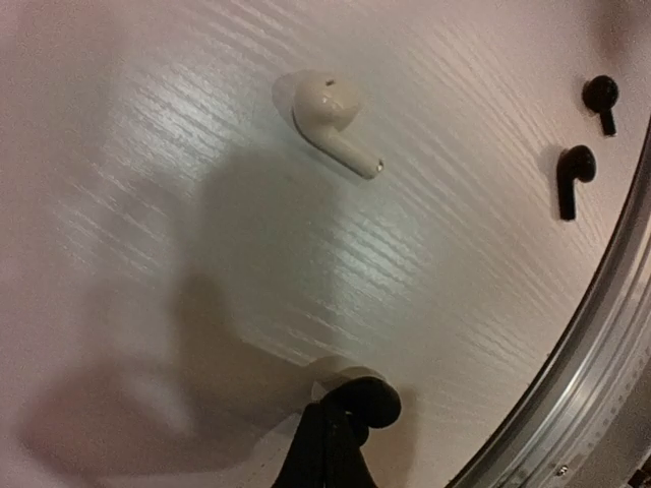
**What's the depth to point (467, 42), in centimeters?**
9.7 centimeters

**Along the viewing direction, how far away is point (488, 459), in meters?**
0.147 meters

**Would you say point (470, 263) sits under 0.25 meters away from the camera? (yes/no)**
yes

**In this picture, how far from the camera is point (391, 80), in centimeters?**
9.3 centimeters

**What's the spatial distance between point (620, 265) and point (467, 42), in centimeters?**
15.6 centimeters

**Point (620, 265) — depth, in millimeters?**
148 millimeters

